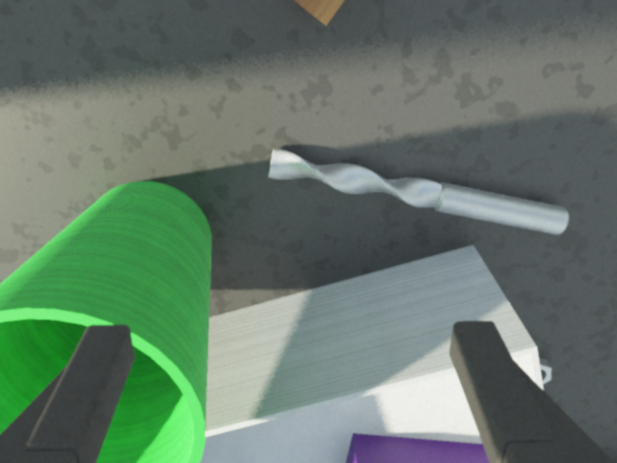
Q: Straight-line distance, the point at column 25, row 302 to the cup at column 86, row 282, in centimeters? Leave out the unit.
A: 1.6
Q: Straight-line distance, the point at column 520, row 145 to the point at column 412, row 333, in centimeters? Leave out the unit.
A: 9.2
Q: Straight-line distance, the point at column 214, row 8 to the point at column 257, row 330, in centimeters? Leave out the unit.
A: 13.2
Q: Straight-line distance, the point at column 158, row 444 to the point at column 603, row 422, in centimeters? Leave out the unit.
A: 24.6
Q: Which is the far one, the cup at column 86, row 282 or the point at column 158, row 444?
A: point at column 158, row 444
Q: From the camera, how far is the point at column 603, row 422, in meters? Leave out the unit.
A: 0.311
